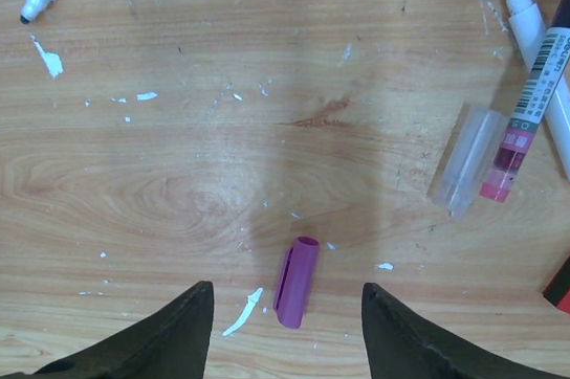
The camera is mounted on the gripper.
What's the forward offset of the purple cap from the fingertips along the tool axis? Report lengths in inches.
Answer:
~0.7 inches
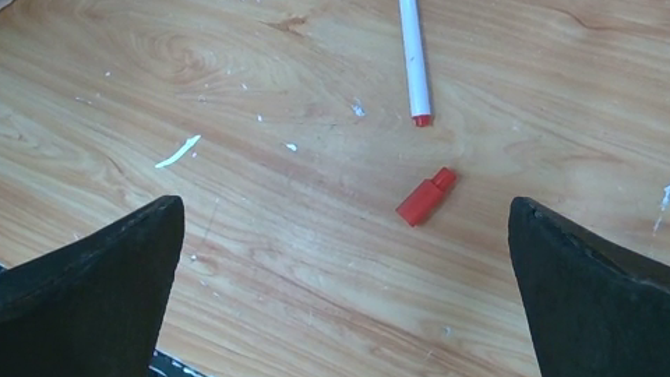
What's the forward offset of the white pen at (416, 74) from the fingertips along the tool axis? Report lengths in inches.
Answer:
~5.0 inches
